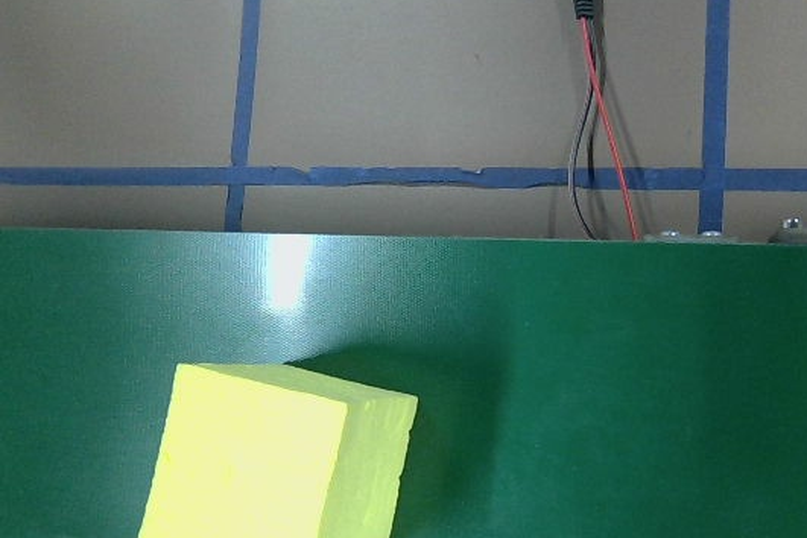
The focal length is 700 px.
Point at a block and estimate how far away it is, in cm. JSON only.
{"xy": [281, 459], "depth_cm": 21.2}
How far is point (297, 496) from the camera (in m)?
0.210
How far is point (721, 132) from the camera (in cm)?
31.1
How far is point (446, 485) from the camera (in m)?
0.258
